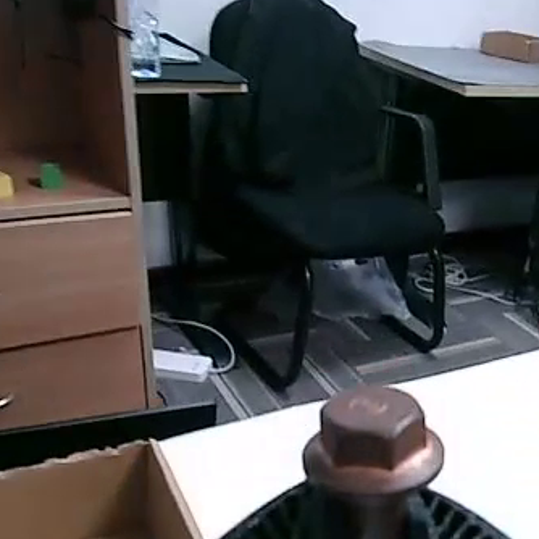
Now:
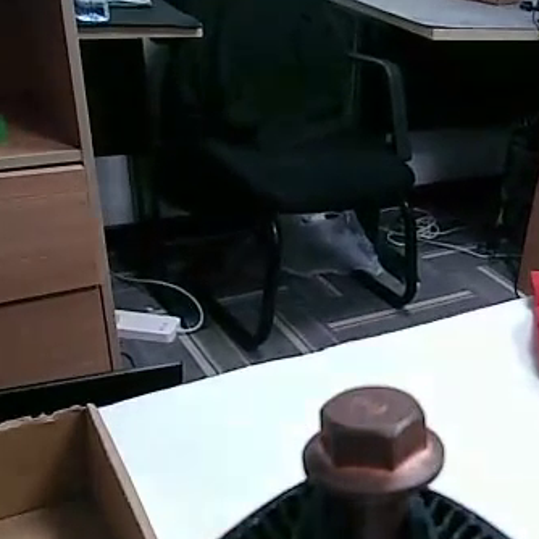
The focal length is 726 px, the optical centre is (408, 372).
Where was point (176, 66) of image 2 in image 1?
[219, 119]
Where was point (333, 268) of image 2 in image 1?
[362, 313]
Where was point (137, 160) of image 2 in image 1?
[178, 206]
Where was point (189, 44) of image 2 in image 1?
[232, 98]
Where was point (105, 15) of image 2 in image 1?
[156, 71]
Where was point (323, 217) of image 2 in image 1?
[353, 262]
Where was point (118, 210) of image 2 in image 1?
[158, 253]
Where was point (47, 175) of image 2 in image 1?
[98, 221]
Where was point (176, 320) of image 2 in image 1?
[208, 360]
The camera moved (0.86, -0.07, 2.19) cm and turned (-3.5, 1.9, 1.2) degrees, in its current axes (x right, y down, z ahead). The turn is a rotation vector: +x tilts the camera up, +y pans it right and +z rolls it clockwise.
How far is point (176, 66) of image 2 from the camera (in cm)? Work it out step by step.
In image 1: (219, 119)
Lens distortion: small
Corrected for the turn = (219, 119) rotated by (3.5, -1.9, -1.2) degrees = (182, 70)
Disparity in x = 182 - 176 = 6 px, too small to triangulate
Depth ≈ 187.0 cm
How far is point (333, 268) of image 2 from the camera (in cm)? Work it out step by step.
In image 1: (362, 313)
Lens distortion: small
Corrected for the turn = (362, 313) rotated by (3.5, -1.9, -1.2) degrees = (336, 269)
Disparity in x = 336 - 333 = 3 px, too small to triangulate
Depth ≈ 240.4 cm
